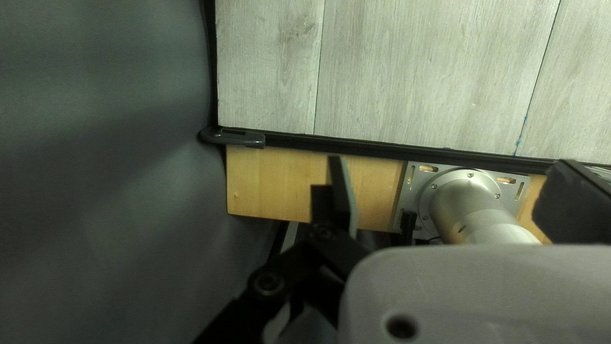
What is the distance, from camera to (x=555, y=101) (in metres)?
0.486

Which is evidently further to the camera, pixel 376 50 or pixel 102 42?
pixel 376 50

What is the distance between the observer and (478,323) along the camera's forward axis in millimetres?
65

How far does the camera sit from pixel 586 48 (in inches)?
18.10

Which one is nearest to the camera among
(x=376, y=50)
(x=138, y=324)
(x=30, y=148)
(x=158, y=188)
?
(x=30, y=148)

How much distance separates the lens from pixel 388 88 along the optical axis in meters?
0.507

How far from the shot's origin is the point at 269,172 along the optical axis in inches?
22.69

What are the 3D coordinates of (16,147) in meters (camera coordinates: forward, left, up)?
(0.243, 0.203, 0.017)

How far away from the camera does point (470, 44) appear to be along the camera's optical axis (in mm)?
475

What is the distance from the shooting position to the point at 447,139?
0.522m

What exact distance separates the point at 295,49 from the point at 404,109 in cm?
18.5

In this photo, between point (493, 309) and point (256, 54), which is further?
point (256, 54)

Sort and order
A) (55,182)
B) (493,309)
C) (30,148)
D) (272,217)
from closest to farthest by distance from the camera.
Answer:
(493,309)
(30,148)
(55,182)
(272,217)

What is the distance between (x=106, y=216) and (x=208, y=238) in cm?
21.8

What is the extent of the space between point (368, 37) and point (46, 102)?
0.391m

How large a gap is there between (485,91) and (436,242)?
0.250 meters

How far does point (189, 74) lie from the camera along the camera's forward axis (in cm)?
47.8

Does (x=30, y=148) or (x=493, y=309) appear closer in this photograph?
(x=493, y=309)

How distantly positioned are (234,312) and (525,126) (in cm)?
54.7

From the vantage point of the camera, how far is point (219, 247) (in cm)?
57.0

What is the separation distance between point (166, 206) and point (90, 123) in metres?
0.149

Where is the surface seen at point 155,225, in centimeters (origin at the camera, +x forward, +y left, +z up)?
(40.5, 17.4, -6.4)

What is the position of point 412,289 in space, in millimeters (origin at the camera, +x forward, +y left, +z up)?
(72, -23, -25)
